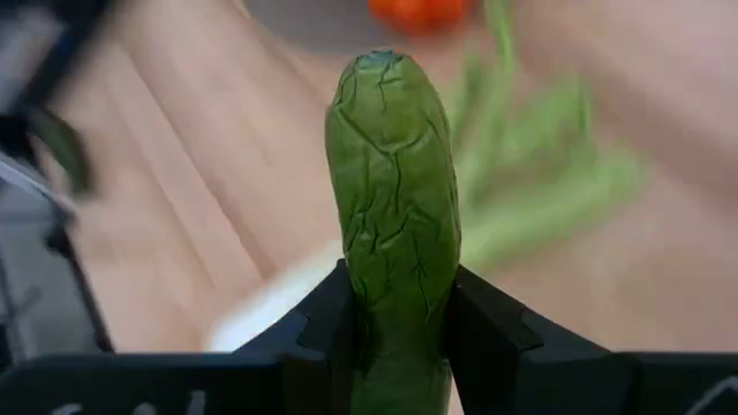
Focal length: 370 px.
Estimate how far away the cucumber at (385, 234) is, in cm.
8.5
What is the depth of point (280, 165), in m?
0.32
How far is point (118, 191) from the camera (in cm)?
41.7
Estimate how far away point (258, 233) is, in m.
0.32
